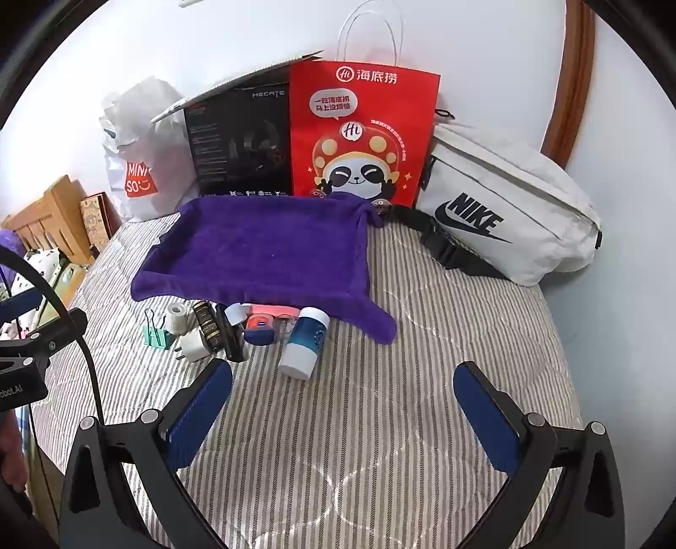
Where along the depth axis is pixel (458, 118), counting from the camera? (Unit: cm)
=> Pixel (458, 118) sits about 40.0 cm away.
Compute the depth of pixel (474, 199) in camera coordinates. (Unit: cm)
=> Somewhere near 35.8 cm.
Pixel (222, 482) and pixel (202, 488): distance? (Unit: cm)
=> Close to 2.6 cm.
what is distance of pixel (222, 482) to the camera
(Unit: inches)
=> Approximately 7.2 in.
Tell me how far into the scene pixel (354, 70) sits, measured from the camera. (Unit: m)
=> Estimated at 0.287 m.
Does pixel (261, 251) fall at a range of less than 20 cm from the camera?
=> no
